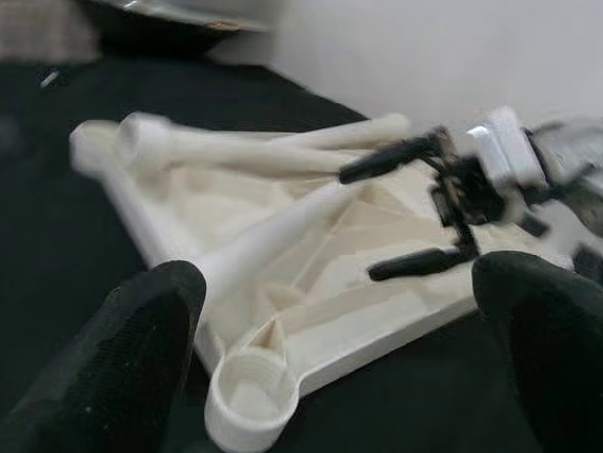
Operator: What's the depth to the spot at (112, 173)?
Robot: Approx. 16.2 inches.
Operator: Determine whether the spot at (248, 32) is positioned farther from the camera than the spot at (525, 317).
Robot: Yes.
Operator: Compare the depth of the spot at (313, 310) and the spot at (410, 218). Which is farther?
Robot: The spot at (410, 218).
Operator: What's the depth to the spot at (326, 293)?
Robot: Approx. 14.3 inches.
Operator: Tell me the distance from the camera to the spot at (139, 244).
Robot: Approx. 14.5 inches.
